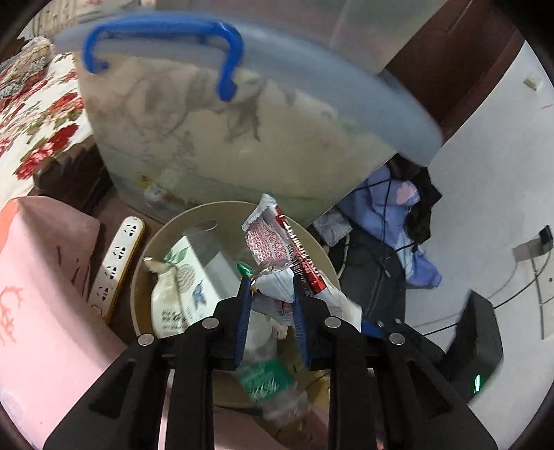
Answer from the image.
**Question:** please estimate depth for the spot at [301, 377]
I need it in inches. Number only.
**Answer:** 6.6

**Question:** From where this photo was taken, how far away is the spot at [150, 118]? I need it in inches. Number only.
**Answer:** 6.7

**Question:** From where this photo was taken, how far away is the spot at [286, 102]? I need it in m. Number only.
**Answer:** 0.134

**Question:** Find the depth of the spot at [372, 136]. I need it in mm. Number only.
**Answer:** 142

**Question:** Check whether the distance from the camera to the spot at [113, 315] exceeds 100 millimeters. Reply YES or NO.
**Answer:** YES

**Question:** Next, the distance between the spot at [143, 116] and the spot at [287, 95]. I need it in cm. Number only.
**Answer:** 15.3

